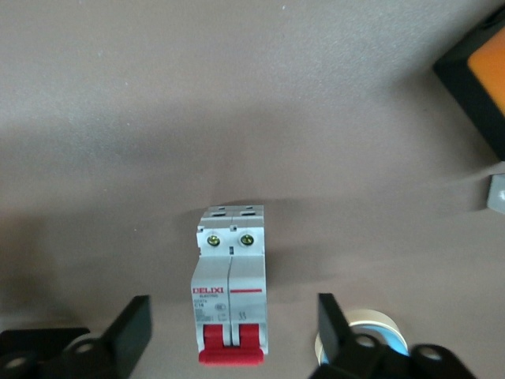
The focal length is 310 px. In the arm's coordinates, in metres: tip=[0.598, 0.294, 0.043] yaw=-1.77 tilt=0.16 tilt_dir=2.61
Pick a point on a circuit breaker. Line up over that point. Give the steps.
Circuit breaker: at (230, 296)
Spot straight below the gripper: (234, 301)
Gap right in the picture ≈ -0.001 m
Gap up in the picture ≈ 0.013 m
Picture right, in the arm's axes = (cos(yaw), sin(yaw)) = (cos(-1.77), sin(-1.77)) = (-0.198, -0.980)
Picture up, in the arm's axes = (-sin(yaw), cos(yaw)) = (0.980, -0.198)
Move = gap right × picture right + gap up × picture up = -0.001 × (-0.198, -0.980) + 0.013 × (0.980, -0.198) = (0.013, -0.002) m
New position = tip + move = (0.598, 0.294) + (0.013, -0.002) = (0.611, 0.292) m
Length of the move = √(0.013² + (-0.002)²) = 0.013 m
Lined up already (within 0.02 m)? 0.013 < 0.02, so yes
